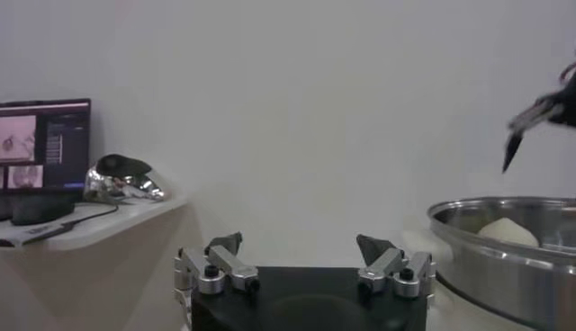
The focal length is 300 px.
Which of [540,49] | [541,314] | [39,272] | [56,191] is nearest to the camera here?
[541,314]

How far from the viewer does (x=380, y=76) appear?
0.674 metres

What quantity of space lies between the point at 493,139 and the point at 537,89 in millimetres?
137

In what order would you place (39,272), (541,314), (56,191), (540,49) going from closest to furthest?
1. (541,314)
2. (540,49)
3. (56,191)
4. (39,272)

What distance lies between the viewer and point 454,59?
2.135 feet

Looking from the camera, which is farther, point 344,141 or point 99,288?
point 99,288

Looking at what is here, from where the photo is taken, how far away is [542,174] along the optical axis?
64.7 centimetres

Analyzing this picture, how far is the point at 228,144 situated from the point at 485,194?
2.006 feet

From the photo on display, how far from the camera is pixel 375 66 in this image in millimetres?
674

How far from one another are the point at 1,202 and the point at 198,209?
0.504m

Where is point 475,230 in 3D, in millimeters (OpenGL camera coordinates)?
(296, -102, -467)

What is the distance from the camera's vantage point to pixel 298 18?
2.269 ft

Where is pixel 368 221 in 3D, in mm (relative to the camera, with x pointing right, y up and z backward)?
(188, -130, -702)

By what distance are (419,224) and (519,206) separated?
9.63 inches

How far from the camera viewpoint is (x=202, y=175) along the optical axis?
75.2 centimetres

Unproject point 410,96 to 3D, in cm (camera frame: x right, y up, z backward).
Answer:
(27.5, 15.9, -66.8)

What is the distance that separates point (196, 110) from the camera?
0.742m

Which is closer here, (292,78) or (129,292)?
(292,78)

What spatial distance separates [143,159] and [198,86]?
241mm

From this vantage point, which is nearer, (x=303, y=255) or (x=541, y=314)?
(x=541, y=314)

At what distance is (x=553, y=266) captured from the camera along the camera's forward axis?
0.826 ft

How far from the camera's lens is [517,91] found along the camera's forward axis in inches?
25.19

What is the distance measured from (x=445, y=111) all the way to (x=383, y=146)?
15.5 cm
